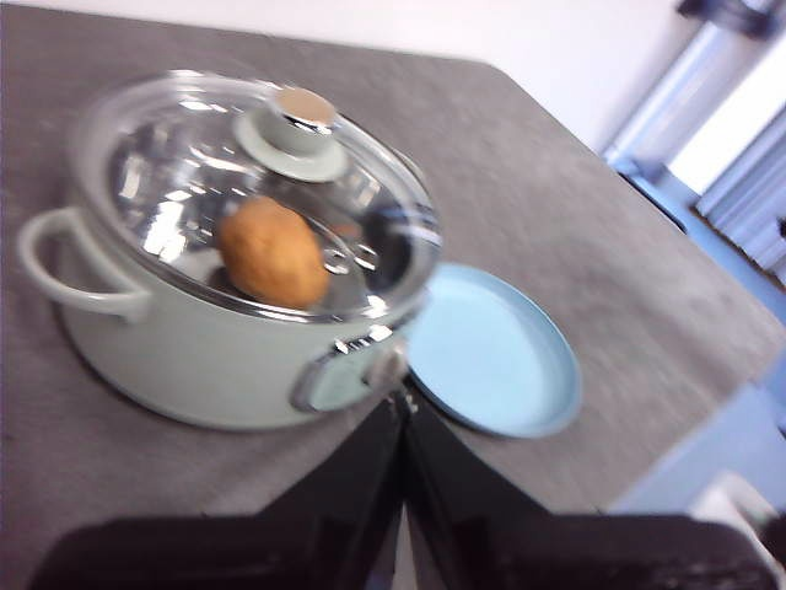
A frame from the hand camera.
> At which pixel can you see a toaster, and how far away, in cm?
This photo doesn't show any toaster.
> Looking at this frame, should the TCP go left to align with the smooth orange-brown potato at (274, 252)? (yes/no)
Yes
